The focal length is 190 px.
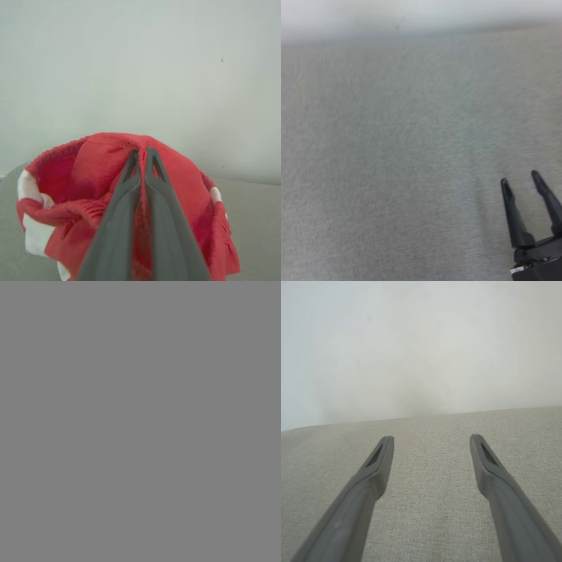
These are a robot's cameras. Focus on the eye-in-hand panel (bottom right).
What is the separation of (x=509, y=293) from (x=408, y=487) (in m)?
0.491

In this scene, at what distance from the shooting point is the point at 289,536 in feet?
0.749

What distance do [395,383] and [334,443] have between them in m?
0.288

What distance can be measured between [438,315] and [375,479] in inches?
20.80

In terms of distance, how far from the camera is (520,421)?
13.43 inches

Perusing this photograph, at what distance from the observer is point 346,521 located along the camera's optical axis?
6.2 cm

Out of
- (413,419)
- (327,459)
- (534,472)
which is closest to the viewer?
(534,472)

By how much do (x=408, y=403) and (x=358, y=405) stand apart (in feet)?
0.613

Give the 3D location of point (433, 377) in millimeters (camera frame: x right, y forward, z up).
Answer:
(35, 585, 132)

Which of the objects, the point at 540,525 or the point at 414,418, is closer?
the point at 540,525

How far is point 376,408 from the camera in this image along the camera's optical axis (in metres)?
0.686

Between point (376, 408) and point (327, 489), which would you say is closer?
point (327, 489)

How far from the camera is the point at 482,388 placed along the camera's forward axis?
0.556 metres

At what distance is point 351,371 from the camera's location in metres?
0.654

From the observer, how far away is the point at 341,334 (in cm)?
61.2

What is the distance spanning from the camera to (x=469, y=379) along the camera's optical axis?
55.7 cm

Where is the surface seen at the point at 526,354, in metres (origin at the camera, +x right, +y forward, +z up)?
(0.274, 0.488, 0.176)

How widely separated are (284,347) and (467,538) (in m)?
0.804

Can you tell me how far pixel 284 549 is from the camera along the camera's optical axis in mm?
215

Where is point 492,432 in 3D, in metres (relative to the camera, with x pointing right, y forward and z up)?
(0.125, 0.326, -0.019)

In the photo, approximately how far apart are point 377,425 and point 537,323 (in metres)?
0.460

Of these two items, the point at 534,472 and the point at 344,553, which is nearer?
the point at 344,553

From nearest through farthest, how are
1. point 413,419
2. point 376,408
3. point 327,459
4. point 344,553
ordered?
1. point 344,553
2. point 327,459
3. point 413,419
4. point 376,408
